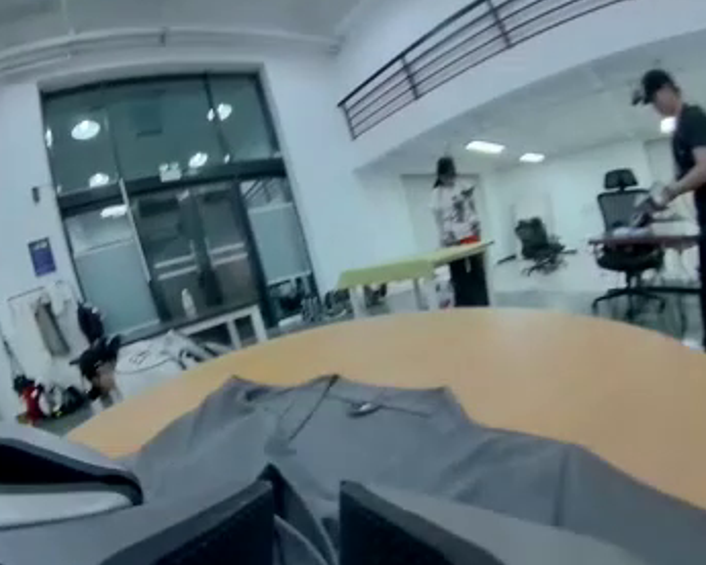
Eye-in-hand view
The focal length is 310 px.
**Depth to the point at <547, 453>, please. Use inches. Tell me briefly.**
The point at <547, 453> has a depth from the camera of 7.6in.

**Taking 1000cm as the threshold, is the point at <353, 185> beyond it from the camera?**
No

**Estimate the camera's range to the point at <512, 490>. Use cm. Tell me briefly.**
In this image, the depth of the point at <512, 490> is roughly 17.2cm.

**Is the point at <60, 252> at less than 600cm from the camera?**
Yes

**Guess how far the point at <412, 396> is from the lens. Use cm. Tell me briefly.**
The point at <412, 396> sits 34.2cm from the camera.

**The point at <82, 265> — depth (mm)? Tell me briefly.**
In this image, the depth of the point at <82, 265> is roughly 3272mm.

